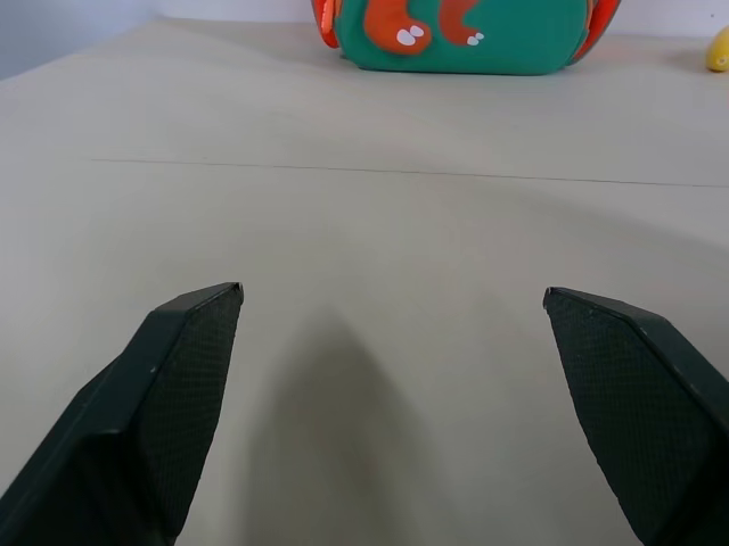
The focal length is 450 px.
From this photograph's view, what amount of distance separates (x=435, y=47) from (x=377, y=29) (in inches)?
1.87

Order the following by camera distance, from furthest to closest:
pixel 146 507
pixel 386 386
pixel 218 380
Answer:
pixel 386 386
pixel 218 380
pixel 146 507

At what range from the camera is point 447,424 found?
11.4 centimetres

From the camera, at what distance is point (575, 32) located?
34.8 cm

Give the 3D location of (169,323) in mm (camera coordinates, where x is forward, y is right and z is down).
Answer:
(70, -30, 7)

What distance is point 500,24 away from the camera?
0.337 meters

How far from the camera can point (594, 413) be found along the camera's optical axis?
0.081 m

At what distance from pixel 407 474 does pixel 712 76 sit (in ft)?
1.595

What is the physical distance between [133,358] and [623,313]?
7.8 centimetres

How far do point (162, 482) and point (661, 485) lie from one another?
0.071 meters

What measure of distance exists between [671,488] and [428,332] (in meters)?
0.080

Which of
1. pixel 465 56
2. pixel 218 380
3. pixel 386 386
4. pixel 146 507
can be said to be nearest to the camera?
pixel 146 507

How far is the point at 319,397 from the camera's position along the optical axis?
0.119 m

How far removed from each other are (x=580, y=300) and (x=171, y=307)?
7.6 centimetres

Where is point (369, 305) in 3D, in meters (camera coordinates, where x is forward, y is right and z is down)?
(0.148, 0.003, 0.009)

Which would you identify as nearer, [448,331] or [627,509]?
[627,509]

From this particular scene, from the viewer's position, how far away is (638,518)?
6.9 centimetres

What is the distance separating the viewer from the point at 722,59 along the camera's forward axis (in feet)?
1.297

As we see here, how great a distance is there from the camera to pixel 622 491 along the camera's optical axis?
0.072 metres

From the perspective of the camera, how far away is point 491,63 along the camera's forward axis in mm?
366

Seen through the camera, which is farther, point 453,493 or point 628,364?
point 453,493

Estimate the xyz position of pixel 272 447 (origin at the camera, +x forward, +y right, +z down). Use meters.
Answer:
(0.108, -0.021, 0.041)
